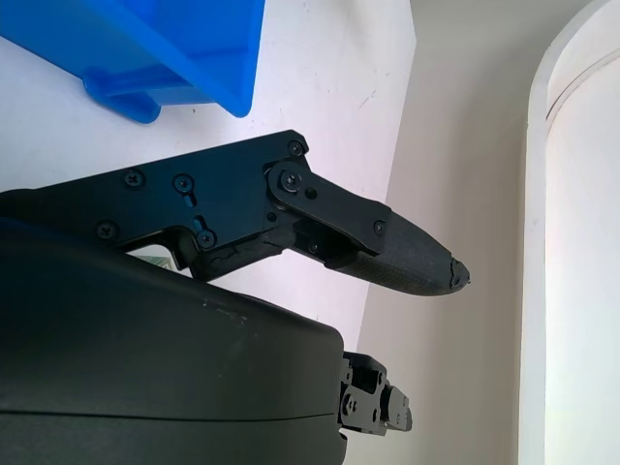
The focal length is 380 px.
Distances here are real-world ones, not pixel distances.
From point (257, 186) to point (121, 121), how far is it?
0.15m

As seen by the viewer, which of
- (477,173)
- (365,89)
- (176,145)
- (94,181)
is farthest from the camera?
(477,173)

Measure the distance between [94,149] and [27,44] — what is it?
49 millimetres

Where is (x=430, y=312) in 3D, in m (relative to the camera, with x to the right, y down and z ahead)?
(0.208, 0.146, 0.704)

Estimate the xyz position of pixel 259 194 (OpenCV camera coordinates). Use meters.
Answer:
(-0.013, -0.009, 0.086)

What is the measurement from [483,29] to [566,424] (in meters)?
0.83

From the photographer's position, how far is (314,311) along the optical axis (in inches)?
18.53

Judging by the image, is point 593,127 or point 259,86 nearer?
point 259,86

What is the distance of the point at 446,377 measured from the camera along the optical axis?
0.66 meters

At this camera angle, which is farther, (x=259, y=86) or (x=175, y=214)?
(x=259, y=86)

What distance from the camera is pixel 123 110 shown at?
0.646 ft

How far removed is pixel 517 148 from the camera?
0.76 m

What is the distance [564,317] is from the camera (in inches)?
27.47

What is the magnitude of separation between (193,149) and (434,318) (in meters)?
0.58

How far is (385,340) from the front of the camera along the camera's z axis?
0.71m

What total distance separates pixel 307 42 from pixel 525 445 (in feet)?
1.90

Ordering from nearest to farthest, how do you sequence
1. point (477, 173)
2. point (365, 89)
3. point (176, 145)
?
point (176, 145) → point (365, 89) → point (477, 173)

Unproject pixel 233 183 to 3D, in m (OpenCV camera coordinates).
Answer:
(-0.018, -0.011, 0.083)

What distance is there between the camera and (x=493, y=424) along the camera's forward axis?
61.9 cm

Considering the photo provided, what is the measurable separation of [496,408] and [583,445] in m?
0.16

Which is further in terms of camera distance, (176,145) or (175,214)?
(176,145)

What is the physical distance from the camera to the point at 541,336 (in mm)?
557

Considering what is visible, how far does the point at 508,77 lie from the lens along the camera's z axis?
81.8 centimetres
